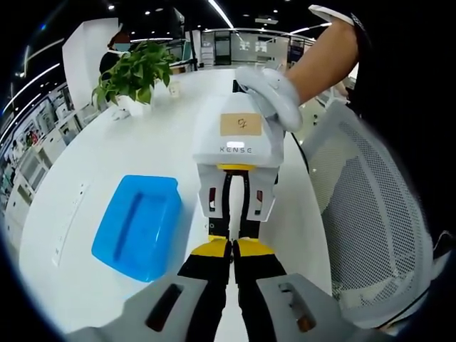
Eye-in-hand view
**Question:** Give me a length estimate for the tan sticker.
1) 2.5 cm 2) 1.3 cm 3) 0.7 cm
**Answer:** 1) 2.5 cm

